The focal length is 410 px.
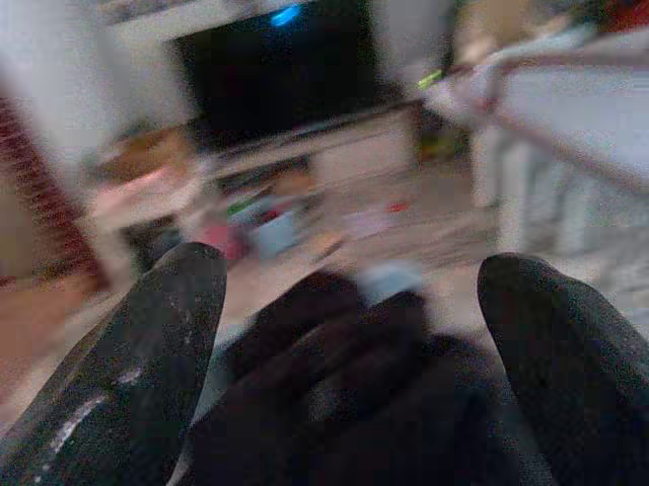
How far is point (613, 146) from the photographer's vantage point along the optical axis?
39.5 centimetres

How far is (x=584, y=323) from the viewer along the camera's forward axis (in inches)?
2.63

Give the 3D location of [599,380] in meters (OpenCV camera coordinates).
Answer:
(0.041, 0.021, 0.062)

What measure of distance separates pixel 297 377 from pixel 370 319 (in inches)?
3.15

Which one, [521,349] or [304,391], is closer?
[521,349]

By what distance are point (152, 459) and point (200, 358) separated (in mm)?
20

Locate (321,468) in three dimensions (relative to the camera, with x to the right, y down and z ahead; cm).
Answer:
(-0.3, 14.1, 25.6)

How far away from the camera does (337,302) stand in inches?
17.50

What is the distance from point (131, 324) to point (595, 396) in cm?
7.3

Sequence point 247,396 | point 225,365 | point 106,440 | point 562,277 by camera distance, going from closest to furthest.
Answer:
1. point 106,440
2. point 562,277
3. point 247,396
4. point 225,365

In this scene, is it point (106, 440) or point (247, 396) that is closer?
point (106, 440)

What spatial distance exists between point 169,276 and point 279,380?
0.869 feet

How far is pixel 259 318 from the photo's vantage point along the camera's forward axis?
0.45 meters

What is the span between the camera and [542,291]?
0.252 ft

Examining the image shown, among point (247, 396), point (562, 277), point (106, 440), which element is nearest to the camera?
point (106, 440)

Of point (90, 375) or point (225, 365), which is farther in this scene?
point (225, 365)

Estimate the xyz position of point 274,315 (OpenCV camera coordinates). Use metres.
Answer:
(-0.057, 0.077, 0.442)

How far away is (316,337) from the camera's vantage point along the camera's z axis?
350mm

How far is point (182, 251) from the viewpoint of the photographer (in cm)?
9.2

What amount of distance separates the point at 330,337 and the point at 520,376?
27.1cm

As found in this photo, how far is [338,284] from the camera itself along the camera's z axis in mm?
468

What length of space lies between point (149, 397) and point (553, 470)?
0.07m

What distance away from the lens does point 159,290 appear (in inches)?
2.87
